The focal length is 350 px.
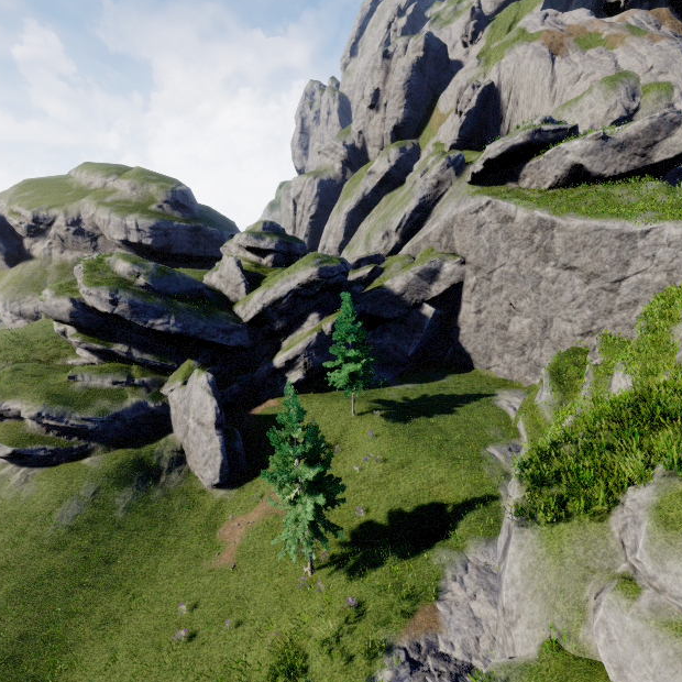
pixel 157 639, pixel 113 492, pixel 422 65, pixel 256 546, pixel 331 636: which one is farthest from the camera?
pixel 422 65

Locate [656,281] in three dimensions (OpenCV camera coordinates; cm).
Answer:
(2105, -404, 2337)

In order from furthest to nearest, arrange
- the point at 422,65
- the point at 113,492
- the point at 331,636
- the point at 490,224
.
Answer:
1. the point at 422,65
2. the point at 490,224
3. the point at 113,492
4. the point at 331,636

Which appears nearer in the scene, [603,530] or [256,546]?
[603,530]

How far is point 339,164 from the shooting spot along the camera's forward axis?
2834 inches

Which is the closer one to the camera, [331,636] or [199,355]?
[331,636]

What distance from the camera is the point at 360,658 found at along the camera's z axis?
13.2 metres

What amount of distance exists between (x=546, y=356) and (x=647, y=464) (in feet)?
76.7

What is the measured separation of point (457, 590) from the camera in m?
15.2

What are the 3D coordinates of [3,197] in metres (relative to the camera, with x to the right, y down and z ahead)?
(-54.81, -23.44, 57.12)

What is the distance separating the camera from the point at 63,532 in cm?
2332

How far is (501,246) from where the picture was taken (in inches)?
1301

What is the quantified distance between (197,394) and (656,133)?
148ft

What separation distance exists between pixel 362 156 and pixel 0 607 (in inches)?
3080

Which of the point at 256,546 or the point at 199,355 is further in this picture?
the point at 199,355

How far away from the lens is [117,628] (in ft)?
62.8

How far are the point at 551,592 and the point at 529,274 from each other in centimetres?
2709

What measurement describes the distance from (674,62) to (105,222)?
75619 millimetres

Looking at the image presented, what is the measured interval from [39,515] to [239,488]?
13.0 metres

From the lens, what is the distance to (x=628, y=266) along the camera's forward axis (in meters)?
24.5

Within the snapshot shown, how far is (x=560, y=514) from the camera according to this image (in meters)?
10.5

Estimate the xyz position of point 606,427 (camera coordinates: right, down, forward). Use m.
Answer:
(8.70, 2.81, 11.53)

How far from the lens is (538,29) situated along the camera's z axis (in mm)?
52635
